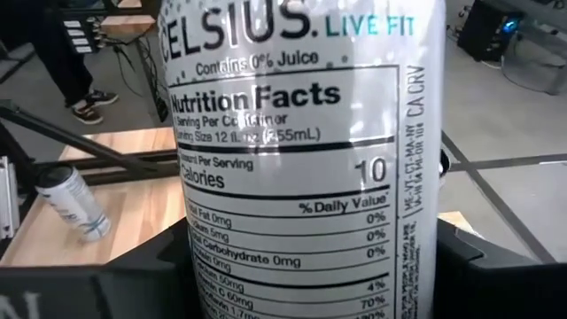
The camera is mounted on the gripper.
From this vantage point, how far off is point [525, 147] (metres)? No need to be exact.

2.0 m from the camera.

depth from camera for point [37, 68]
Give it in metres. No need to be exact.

The camera is 2.8 m from point [37, 68].

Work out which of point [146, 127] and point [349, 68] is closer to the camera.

The closer one is point [349, 68].

